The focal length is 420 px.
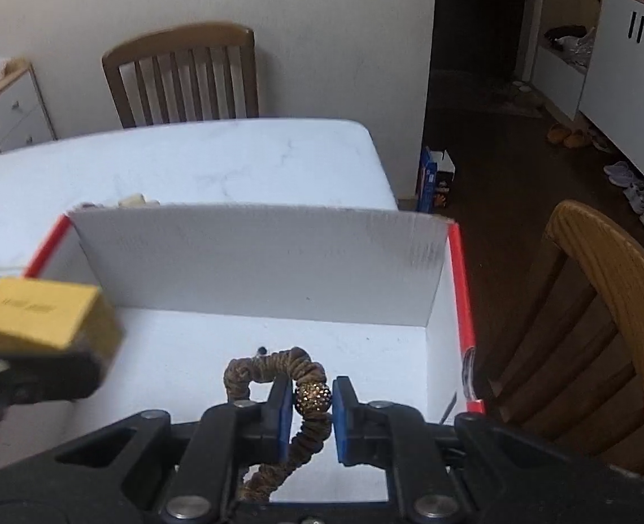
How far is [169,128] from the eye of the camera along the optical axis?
586mm

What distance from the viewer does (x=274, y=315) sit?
0.330m

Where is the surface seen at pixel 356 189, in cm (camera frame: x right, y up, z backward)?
(3.8, 8.0, -45.7)

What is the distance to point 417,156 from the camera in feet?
4.695

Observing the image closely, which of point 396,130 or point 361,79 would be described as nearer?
point 361,79

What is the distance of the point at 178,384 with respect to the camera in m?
0.290

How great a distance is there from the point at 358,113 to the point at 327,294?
1127 mm

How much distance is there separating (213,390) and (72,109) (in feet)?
4.389

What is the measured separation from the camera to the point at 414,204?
1581 millimetres

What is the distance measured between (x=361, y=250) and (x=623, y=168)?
2.257 meters

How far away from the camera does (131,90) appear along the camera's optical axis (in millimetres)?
1108

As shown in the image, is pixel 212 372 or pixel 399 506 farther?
pixel 212 372

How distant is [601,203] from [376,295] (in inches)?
76.97

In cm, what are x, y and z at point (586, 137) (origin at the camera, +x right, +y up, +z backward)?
(153.5, 74.9, -202.8)

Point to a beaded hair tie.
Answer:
(292, 371)

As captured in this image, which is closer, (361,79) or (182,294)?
(182,294)

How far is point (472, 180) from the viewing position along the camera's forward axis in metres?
1.795

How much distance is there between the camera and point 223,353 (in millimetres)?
310

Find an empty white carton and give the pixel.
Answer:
(266, 263)
